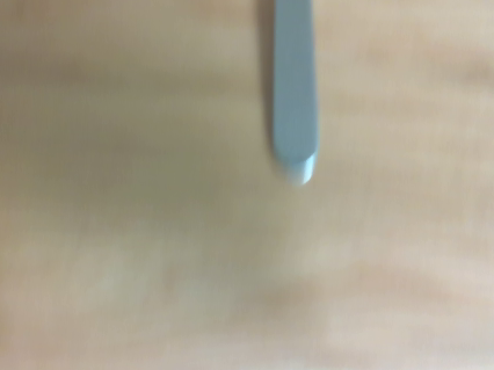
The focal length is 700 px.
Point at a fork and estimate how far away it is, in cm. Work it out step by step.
Location: (295, 66)
Opposite edges: (274, 44), (313, 44)
Size in the image = 313 − 274 = 39 px
Actual size ≈ 1.1 cm
Distance = focal length × actual size ÷ size in the image = 700 × 1.1 ÷ 39 = 19.7 cm
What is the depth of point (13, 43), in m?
0.20
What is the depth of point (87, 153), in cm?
20.3
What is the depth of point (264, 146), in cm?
20.4
